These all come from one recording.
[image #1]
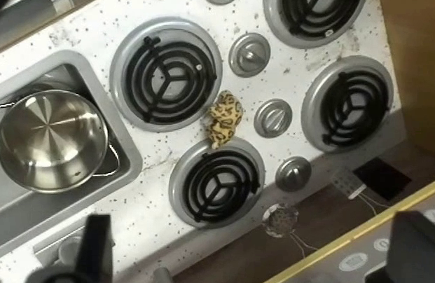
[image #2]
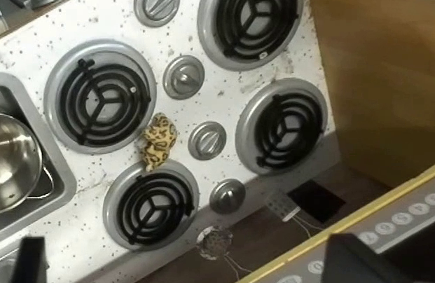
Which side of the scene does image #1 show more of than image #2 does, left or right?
left
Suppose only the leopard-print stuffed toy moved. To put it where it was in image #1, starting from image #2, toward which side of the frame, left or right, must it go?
right
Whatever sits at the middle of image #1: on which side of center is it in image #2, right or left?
left
